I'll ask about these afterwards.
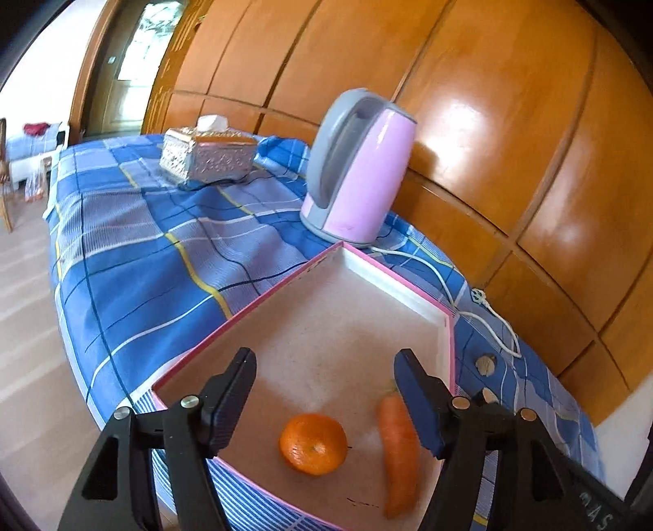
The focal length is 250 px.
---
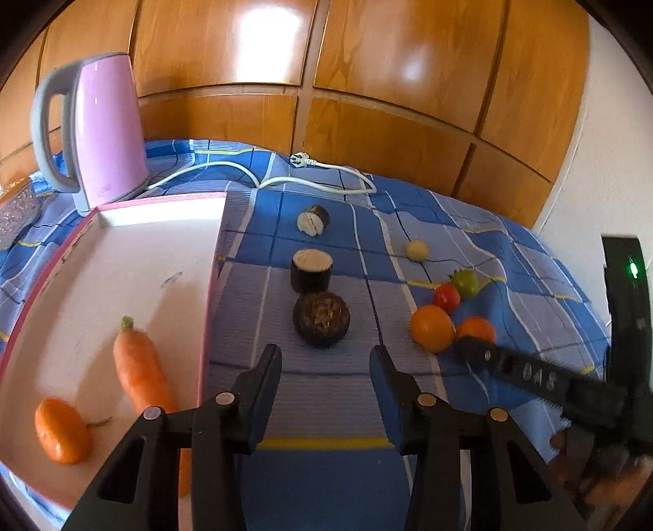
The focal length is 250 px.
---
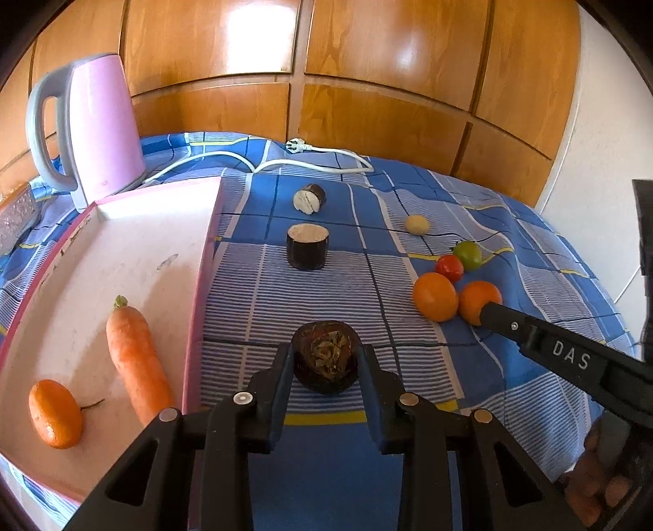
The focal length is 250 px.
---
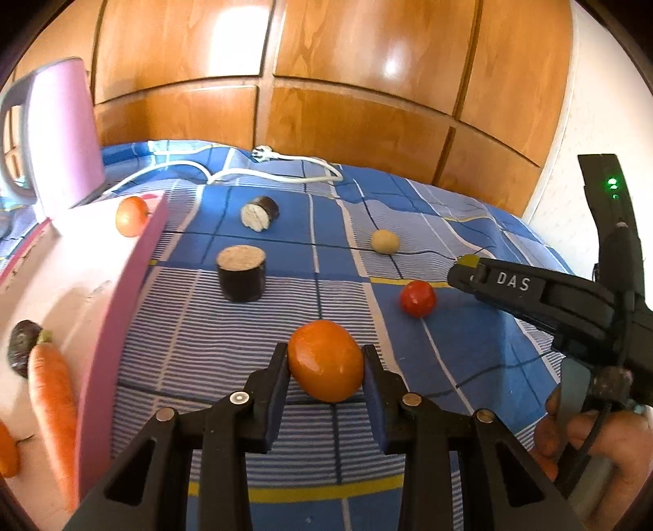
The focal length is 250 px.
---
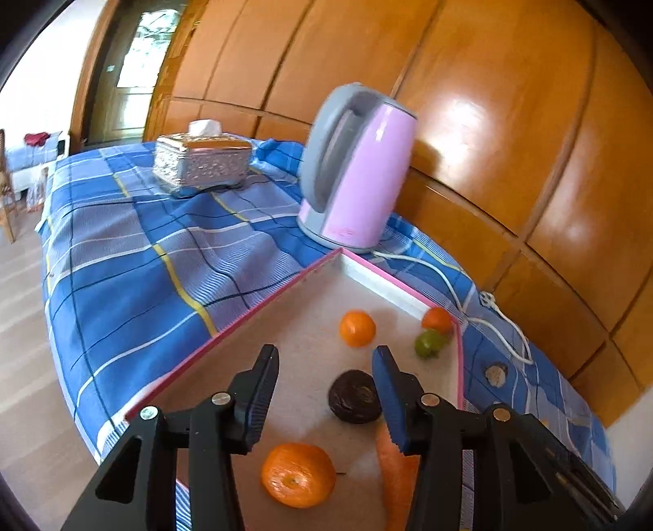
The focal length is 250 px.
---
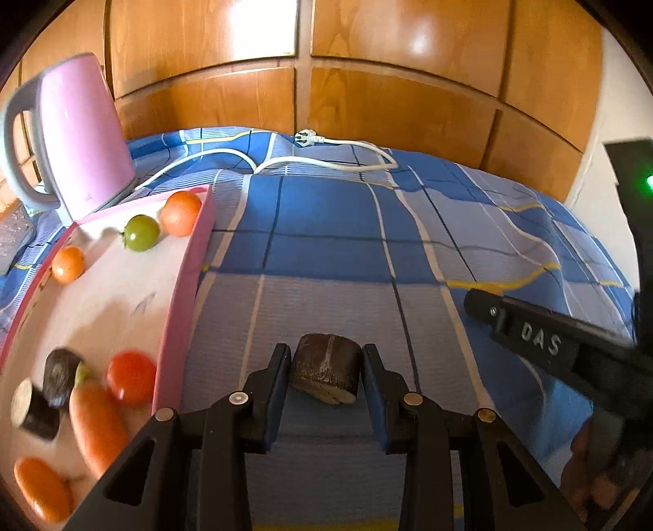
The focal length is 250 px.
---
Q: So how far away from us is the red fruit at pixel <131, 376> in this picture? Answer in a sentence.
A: The red fruit at pixel <131, 376> has a depth from the camera of 8.6 cm.
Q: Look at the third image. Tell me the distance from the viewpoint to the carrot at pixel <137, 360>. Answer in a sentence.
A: From the lens, the carrot at pixel <137, 360> is about 9.6 cm away.
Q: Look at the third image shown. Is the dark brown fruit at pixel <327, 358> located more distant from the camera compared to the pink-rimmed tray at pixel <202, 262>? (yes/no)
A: no
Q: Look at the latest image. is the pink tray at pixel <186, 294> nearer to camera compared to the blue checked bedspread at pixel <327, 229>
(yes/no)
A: yes
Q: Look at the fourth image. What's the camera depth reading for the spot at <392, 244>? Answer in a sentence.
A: Relative to the camera, the spot at <392, 244> sits at a depth of 23.7 cm.
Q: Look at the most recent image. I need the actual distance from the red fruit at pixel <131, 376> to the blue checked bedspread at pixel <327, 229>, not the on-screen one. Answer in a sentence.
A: A string stretched from the red fruit at pixel <131, 376> to the blue checked bedspread at pixel <327, 229> would measure 18.3 cm.
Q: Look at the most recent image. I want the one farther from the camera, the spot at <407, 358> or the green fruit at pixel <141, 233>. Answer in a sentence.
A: Of the spot at <407, 358> and the green fruit at pixel <141, 233>, the camera is farther from the green fruit at pixel <141, 233>.
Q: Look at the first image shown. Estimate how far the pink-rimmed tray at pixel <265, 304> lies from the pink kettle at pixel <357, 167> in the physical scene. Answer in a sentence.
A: Taking depth into account, the pink kettle at pixel <357, 167> and the pink-rimmed tray at pixel <265, 304> are 24.1 cm apart.
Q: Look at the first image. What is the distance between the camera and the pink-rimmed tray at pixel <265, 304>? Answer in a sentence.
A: Relative to the camera, the pink-rimmed tray at pixel <265, 304> sits at a depth of 20.6 cm.
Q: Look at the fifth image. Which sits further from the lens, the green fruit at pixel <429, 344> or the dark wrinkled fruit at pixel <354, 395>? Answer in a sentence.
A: In terms of distance to the camera, between the dark wrinkled fruit at pixel <354, 395> and the green fruit at pixel <429, 344> the larger belongs to the green fruit.
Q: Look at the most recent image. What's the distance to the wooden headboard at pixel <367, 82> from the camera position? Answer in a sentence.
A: Relative to the camera, the wooden headboard at pixel <367, 82> sits at a depth of 31.1 cm.
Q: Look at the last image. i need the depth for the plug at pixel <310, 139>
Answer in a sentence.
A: The distance between the camera and the plug at pixel <310, 139> comes out to 36.7 cm.
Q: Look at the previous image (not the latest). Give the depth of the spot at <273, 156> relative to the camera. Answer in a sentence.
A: The distance between the camera and the spot at <273, 156> comes out to 62.4 cm.
